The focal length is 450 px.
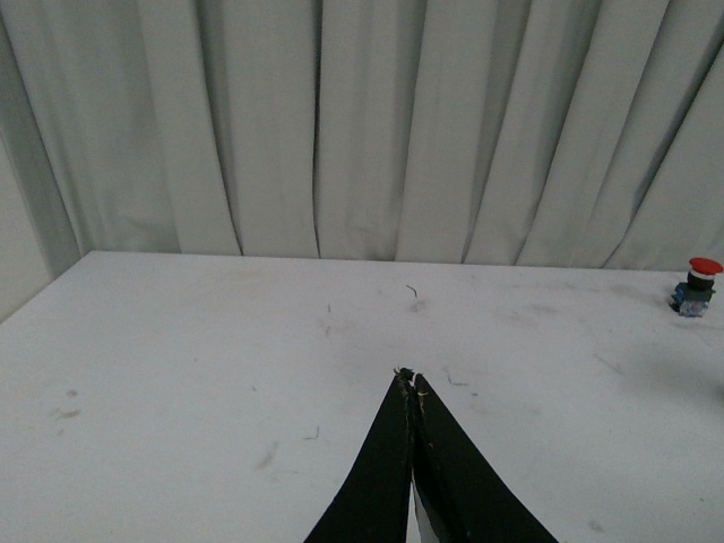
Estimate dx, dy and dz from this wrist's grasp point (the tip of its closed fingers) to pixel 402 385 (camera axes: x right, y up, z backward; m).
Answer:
(-0.001, -0.001, 0.009)

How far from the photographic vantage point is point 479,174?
0.62 m

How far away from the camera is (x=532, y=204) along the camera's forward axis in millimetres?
650

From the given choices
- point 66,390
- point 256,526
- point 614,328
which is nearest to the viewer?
point 256,526

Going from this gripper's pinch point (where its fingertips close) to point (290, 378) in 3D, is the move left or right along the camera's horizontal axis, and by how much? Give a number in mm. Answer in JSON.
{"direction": "left", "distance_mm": 87}

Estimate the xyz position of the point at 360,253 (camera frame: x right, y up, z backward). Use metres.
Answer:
(-0.004, 0.037, -0.711)

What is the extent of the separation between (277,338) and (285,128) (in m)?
0.27

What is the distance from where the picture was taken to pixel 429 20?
50.2 centimetres

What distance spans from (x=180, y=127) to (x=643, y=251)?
0.70m

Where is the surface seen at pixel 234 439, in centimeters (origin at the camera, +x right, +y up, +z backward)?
(-11.7, -14.8, -41.0)

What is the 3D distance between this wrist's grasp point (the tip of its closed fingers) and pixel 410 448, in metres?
0.03

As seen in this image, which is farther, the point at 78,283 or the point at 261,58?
the point at 78,283

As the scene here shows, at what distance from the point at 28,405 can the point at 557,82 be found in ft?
2.24

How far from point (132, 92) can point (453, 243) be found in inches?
19.02

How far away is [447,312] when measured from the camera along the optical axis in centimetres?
60.3

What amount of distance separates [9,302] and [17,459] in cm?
27.4

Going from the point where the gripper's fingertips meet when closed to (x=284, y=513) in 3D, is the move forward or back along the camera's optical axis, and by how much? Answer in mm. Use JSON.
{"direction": "forward", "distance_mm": 249}

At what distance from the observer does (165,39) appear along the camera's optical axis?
517mm

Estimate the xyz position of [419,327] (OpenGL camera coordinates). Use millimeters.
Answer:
(71, -63, -571)

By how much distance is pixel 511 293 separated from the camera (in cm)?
64.9

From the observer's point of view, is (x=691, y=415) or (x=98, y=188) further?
(x=98, y=188)

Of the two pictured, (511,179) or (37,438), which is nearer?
(37,438)

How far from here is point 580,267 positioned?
2.365 ft

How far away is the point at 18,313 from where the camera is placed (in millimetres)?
565

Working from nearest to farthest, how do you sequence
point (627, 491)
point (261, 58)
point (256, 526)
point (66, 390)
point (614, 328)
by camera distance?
point (256, 526) < point (627, 491) < point (66, 390) < point (261, 58) < point (614, 328)

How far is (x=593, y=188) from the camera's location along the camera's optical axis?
617 mm

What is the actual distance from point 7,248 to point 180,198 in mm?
216
